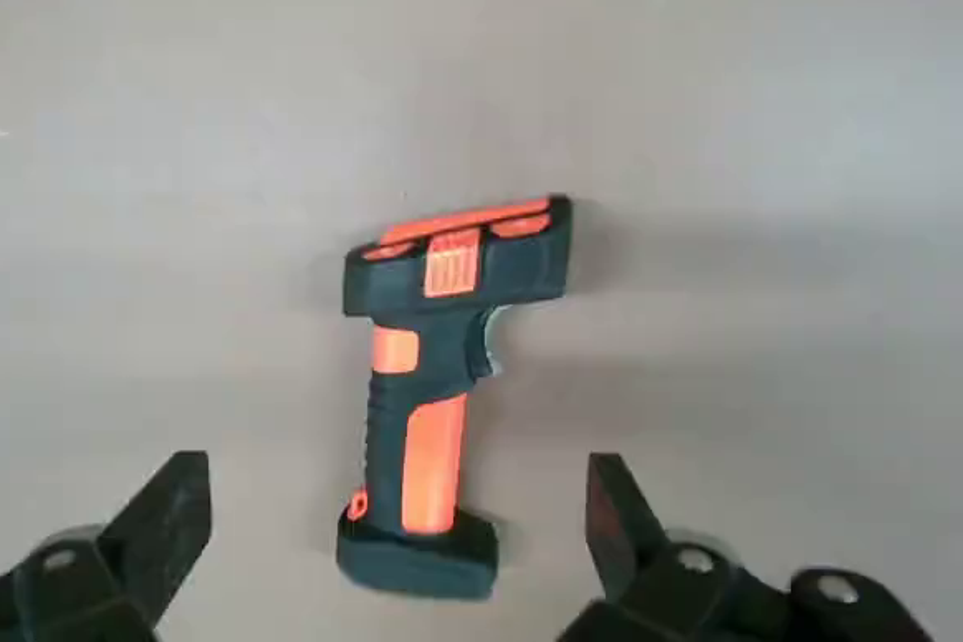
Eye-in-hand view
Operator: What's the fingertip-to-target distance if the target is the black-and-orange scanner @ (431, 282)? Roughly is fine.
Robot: approximately 5 inches
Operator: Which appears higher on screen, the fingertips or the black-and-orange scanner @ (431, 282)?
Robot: the black-and-orange scanner @ (431, 282)
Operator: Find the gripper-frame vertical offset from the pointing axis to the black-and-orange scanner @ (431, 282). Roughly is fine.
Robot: up 1 inch
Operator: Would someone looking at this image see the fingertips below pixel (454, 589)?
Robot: no
